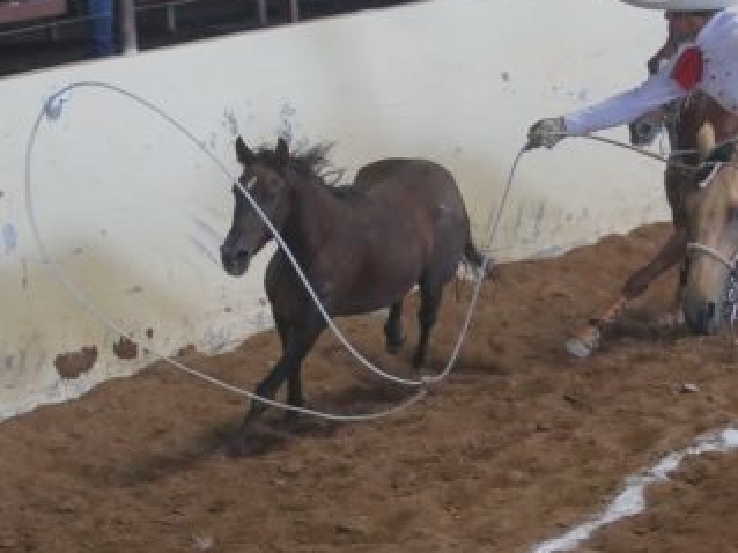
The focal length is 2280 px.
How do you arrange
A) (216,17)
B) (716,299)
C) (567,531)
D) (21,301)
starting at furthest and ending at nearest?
(216,17) > (21,301) > (567,531) > (716,299)

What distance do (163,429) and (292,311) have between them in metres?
0.79

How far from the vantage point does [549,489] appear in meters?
8.99

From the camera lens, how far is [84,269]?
10.7 metres

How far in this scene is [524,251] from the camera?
12824mm

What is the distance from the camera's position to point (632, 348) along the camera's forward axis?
11067 mm

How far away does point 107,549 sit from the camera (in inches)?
346

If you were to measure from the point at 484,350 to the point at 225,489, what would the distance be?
217 cm

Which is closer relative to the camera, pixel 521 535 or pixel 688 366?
pixel 521 535

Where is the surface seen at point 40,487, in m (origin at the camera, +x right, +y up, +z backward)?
(-1.37, -0.88, -9.59)

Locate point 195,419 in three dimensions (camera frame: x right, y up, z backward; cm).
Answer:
(-79, -65, -1042)

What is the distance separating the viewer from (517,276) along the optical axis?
1245cm

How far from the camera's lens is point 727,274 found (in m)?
6.53

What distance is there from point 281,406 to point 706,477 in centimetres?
185

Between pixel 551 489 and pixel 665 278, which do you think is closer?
pixel 551 489

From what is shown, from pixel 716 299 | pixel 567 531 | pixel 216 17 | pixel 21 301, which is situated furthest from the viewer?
pixel 216 17

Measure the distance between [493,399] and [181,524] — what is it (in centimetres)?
191

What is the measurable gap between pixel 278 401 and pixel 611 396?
5.04 ft

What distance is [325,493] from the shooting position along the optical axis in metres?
9.28

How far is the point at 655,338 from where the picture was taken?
11195 mm

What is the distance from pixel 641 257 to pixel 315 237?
3026 mm

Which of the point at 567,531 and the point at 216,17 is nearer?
the point at 567,531

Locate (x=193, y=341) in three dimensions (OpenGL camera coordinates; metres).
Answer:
(-0.87, -0.32, -11.30)
